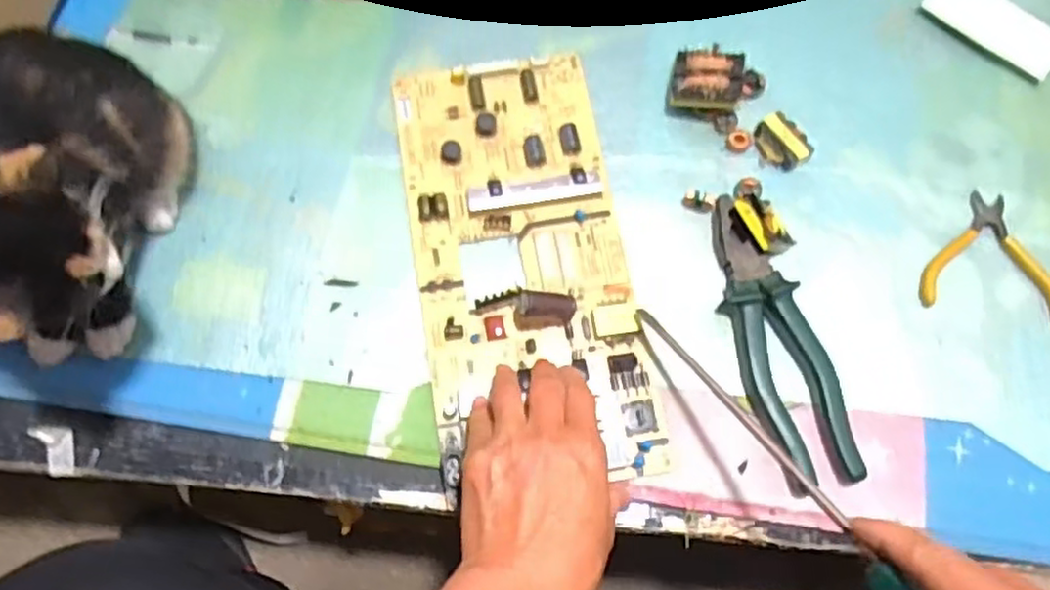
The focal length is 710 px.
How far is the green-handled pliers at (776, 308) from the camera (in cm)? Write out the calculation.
Edges: (723, 195), (818, 481)
Actual size across the line of sight ≈ 19.8 cm
Apparent size = sqrt((818 - 723)^2 + (481 - 195)^2) = 301 px
Depth = focal length * actual size / apparent size = 710 * 19.8 / 301 = 46.7 cm
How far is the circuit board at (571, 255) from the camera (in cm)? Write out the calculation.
Edges: (555, 55), (614, 480)
Actual size across the line of sight ≈ 29.2 cm
Apparent size = sqrt((614 - 555)^2 + (480 - 55)^2) = 429 px
Depth = focal length * actual size / apparent size = 710 * 29.2 / 429 = 48.3 cm
